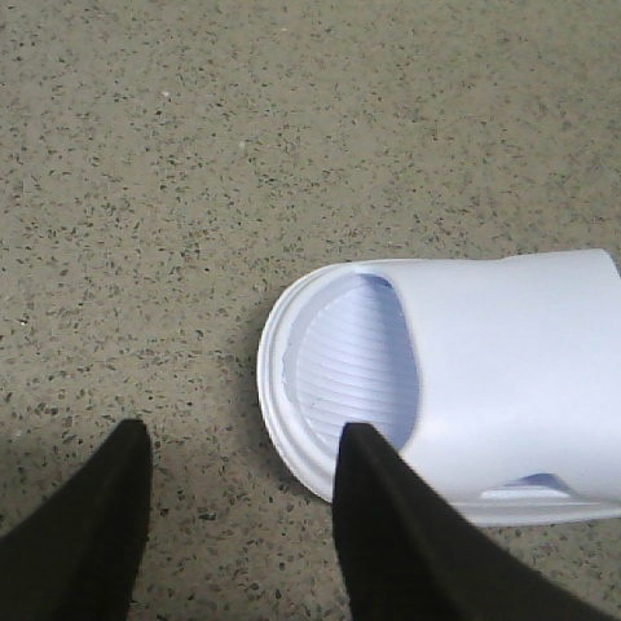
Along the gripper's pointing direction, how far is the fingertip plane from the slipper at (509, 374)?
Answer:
3 inches
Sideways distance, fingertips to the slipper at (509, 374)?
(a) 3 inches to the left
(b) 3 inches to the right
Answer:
(b)
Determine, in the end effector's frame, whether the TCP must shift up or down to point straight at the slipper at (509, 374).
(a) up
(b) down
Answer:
(b)
